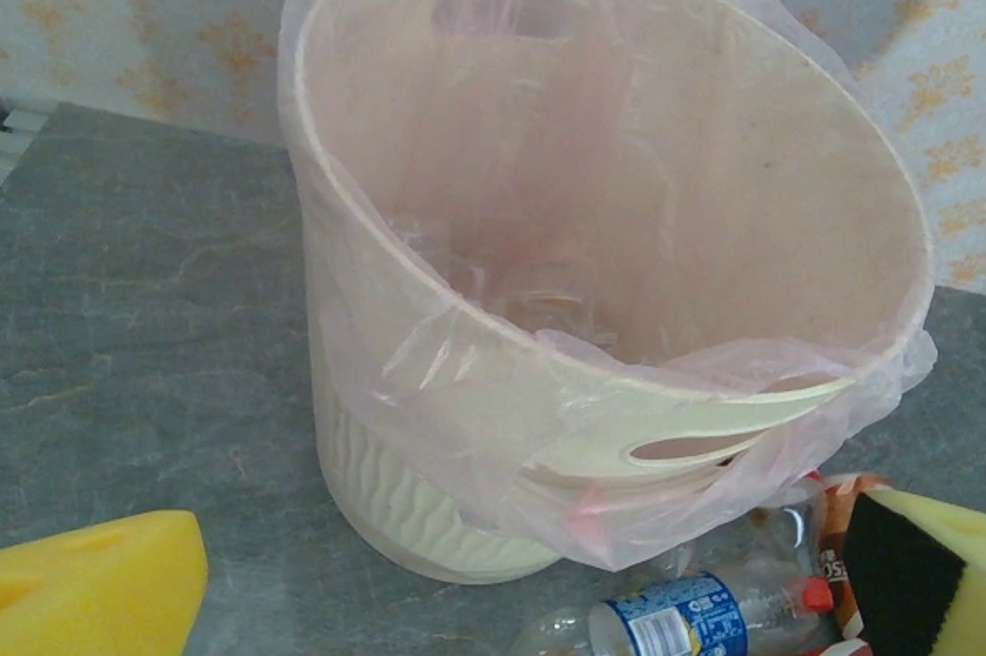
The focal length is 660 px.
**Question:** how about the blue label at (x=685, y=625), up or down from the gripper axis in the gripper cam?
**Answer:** Down

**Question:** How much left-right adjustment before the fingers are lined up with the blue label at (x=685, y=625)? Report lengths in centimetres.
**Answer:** Right: 9.7 centimeters

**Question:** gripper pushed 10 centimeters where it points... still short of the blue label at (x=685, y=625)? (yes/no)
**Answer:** Yes

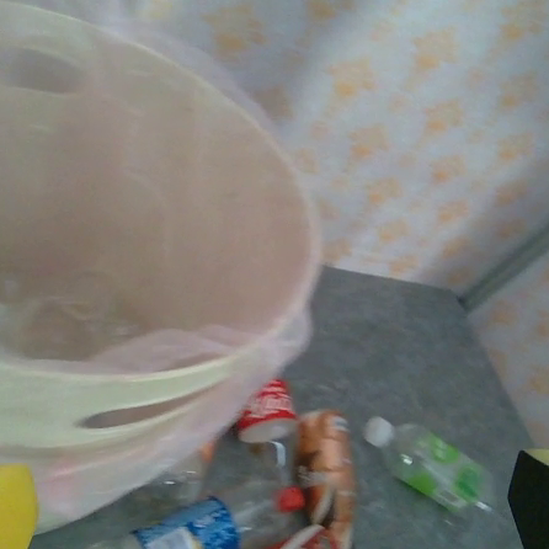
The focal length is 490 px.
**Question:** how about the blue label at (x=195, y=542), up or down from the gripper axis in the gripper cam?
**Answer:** Down

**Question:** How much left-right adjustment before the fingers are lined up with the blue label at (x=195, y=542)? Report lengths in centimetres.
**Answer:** Left: 5.9 centimeters

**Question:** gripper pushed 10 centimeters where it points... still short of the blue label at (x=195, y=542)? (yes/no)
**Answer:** Yes

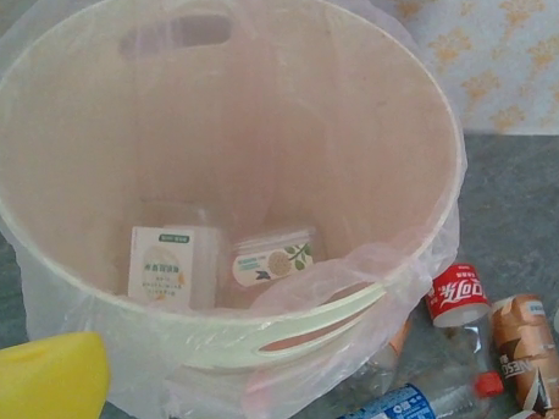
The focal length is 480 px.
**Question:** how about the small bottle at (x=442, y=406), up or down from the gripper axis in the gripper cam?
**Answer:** Down

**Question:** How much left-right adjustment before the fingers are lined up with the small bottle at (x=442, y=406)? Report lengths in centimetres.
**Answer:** Right: 9.2 centimeters

